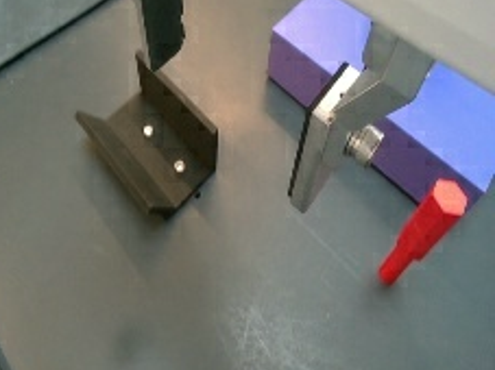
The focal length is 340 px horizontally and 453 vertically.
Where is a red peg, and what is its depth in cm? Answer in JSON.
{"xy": [445, 203], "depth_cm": 22.4}
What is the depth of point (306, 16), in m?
0.382
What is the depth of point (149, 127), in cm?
36.6
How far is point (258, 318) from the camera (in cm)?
29.2
